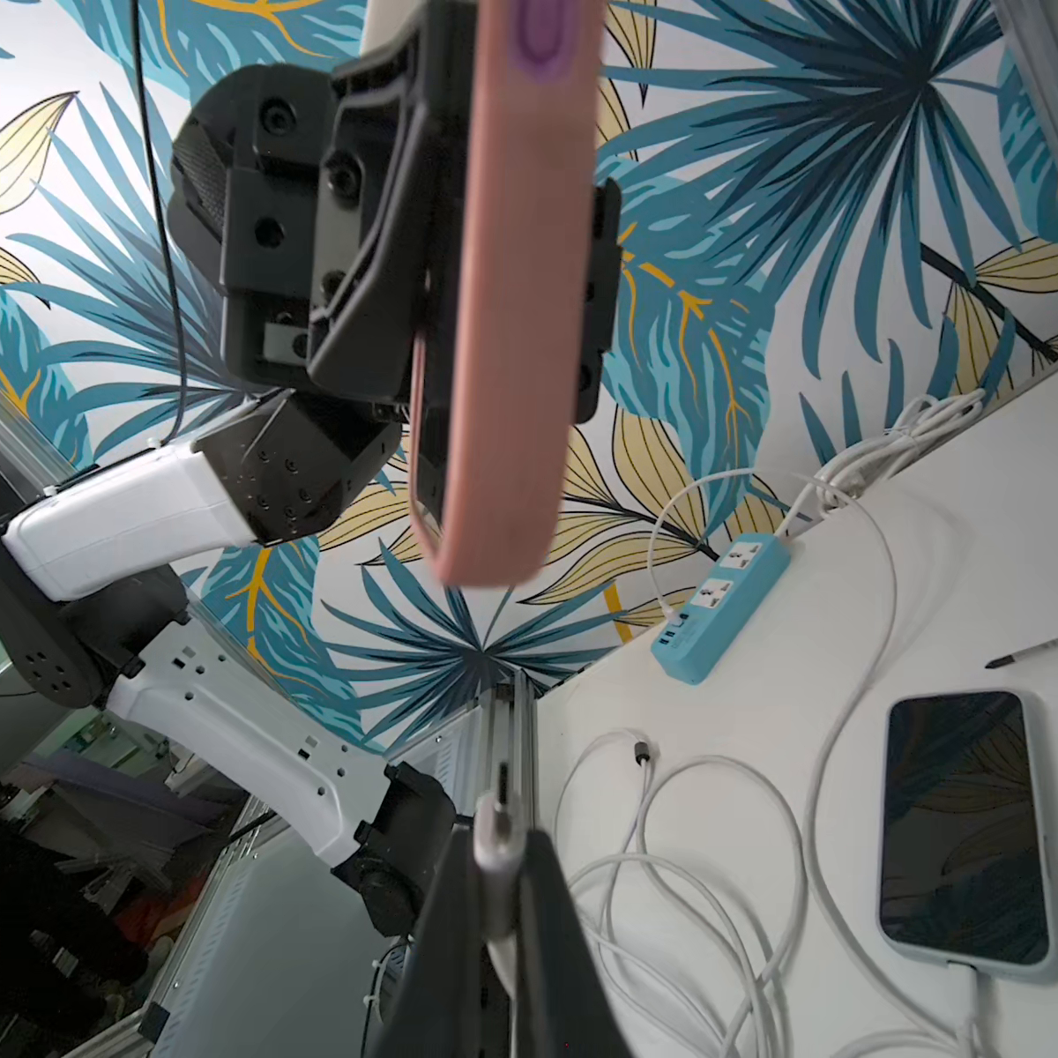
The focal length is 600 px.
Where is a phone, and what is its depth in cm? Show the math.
Pixel: (964, 865)
Endpoints: (943, 695), (971, 964)
Span in the image = sqrt((971 - 943)**2 + (964 - 695)**2) = 270 px
Physical span ~ 14.4 cm
Depth = focal length * physical span / span in the image = 600 * 14.4 / 270 = 32.0 cm
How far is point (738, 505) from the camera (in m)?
0.684
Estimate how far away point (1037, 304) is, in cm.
59.6
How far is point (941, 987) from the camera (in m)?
0.286
